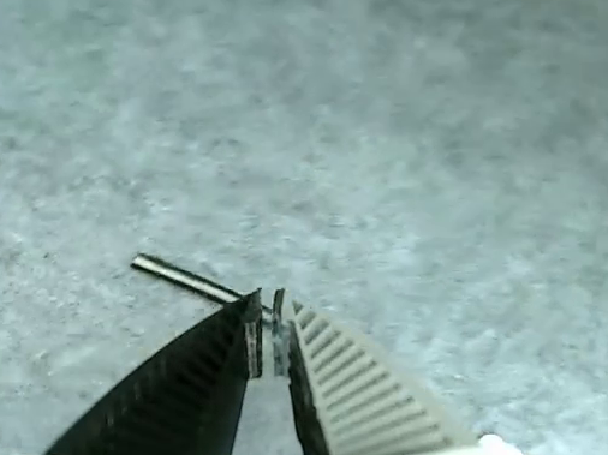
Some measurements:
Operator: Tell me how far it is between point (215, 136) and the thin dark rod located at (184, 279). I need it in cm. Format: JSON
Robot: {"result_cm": 4.6}
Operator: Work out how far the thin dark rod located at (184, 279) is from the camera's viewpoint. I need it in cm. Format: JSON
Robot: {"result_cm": 16.6}
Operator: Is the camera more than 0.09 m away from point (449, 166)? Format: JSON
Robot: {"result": true}
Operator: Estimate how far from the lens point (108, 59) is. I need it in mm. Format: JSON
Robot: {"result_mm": 141}
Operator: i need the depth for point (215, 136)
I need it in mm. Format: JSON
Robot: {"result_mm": 150}
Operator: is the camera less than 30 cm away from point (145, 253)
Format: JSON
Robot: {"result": true}
